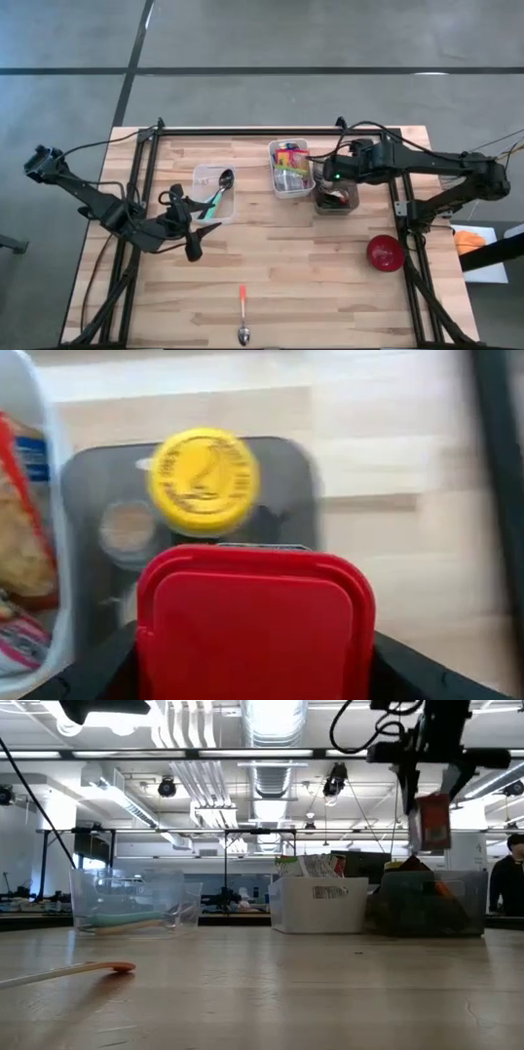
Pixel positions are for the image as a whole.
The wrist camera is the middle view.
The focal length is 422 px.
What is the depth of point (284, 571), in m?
0.080
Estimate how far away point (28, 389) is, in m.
0.256
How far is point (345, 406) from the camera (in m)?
0.315
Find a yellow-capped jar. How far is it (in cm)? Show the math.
Location: (202, 480)
Edge pixels: (147, 489), (259, 476)
Span in pixels = √((259 - 147)² + (489 - 476)²) = 113 px
True span ≈ 5.0 cm
Distance from the camera = focal length · true span / span in pixels = 422 · 5.0 / 113 = 18.7 cm
